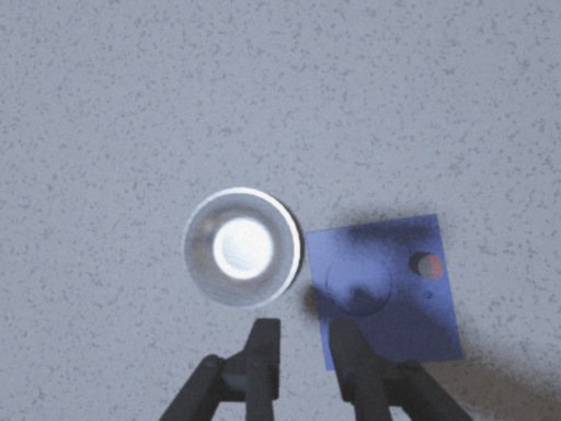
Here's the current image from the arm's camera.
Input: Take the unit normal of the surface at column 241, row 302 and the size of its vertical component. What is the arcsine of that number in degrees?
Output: 36 deg
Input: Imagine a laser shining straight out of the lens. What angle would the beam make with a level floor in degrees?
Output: 82 deg
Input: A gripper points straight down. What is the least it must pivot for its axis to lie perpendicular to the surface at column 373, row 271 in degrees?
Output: 0 deg
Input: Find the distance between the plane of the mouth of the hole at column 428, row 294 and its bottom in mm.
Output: 4 millimeters
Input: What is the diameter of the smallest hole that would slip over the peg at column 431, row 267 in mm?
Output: 16 millimeters
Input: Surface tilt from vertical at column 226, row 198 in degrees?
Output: 37 deg
